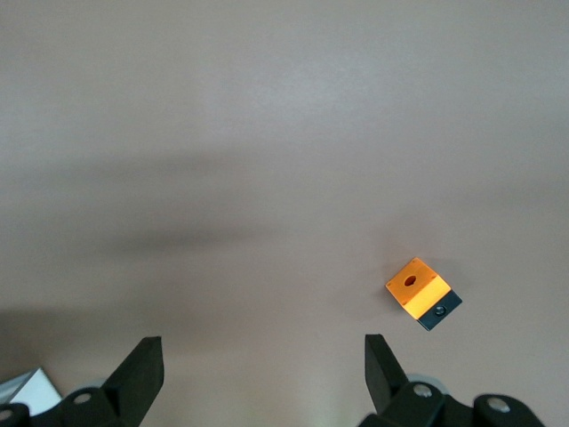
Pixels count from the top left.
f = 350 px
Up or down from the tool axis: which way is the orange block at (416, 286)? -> down
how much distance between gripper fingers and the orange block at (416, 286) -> approx. 41.7 centimetres
